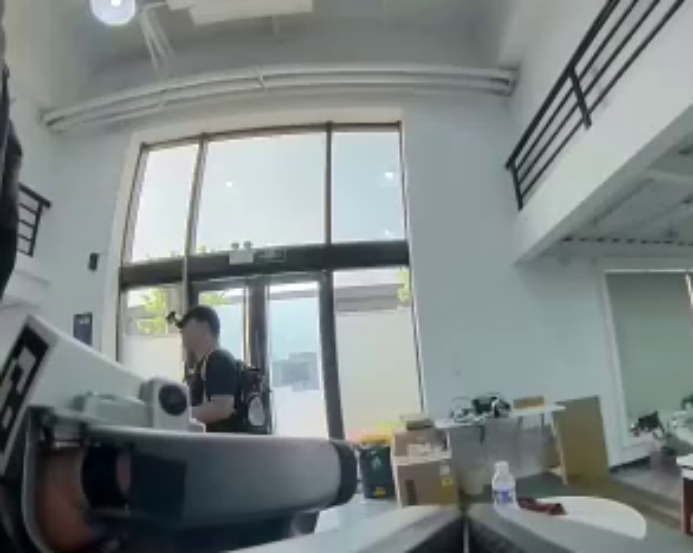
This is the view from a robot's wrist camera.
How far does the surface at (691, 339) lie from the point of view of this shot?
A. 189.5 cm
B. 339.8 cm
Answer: B. 339.8 cm
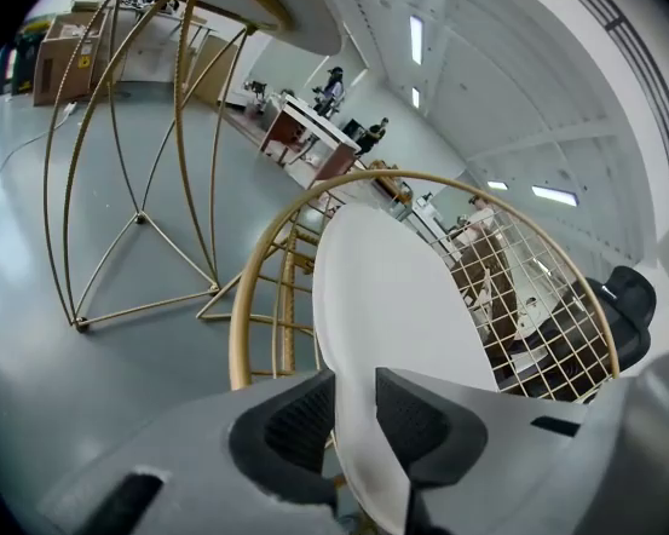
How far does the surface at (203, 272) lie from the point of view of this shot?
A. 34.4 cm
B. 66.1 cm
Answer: B. 66.1 cm
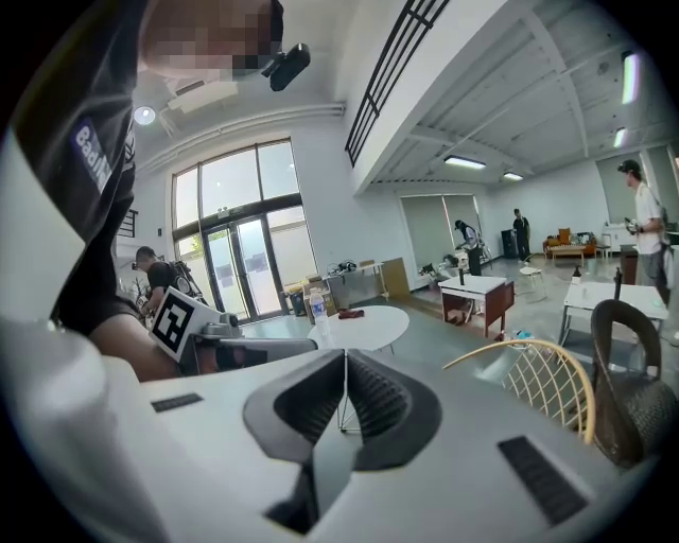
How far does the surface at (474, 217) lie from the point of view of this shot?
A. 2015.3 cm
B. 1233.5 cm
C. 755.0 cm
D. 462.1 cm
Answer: D. 462.1 cm
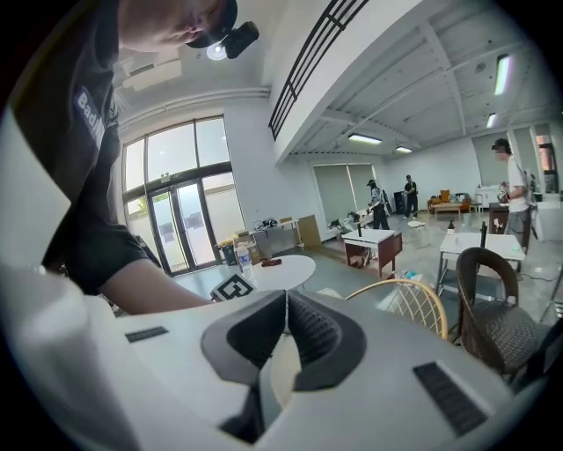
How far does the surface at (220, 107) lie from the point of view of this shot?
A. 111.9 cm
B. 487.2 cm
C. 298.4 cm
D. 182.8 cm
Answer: C. 298.4 cm
